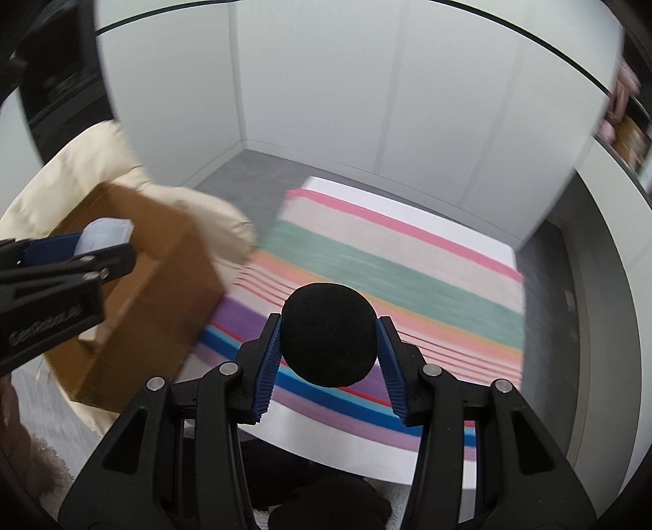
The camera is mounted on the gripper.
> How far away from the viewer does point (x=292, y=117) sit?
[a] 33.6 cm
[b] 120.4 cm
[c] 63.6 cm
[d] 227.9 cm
[b]
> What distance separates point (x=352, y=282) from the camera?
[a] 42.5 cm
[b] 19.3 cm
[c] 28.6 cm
[a]
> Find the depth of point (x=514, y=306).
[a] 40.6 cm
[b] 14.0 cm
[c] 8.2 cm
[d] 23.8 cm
[a]
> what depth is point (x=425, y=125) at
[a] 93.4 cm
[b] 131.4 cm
[a]
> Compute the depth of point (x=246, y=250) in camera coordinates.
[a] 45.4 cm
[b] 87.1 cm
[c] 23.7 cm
[a]
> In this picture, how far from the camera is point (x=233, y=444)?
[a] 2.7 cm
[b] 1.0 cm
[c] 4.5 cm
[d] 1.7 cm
[c]
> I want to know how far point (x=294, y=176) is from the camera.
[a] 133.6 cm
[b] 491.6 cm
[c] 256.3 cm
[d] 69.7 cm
[a]
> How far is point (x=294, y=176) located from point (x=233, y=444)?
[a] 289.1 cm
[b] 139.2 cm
[b]
